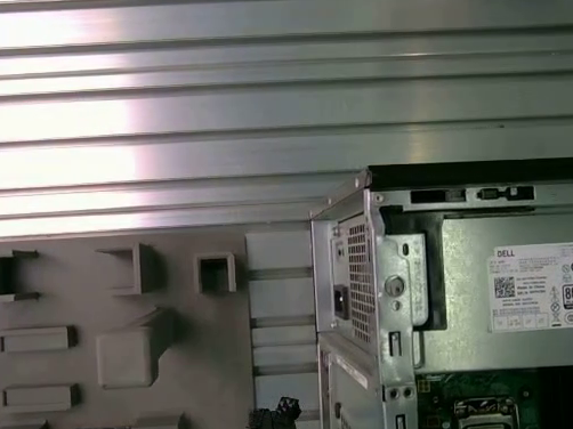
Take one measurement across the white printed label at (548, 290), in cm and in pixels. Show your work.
True span: about 4.2 cm
Edges: (546, 244), (551, 327)
Apparent span = sqrt((551 - 546)^2 + (327 - 244)^2) = 83 px
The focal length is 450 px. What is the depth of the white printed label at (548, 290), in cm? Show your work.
Depth = focal length * true span / apparent span = 450 * 4.2 / 83 = 22.8 cm
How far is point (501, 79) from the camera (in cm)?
38.7
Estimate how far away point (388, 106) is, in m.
0.382
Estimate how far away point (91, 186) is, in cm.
37.5
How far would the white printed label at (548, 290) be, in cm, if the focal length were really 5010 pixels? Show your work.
Depth = focal length * true span / apparent span = 5010 * 4.2 / 83 = 253.5 cm
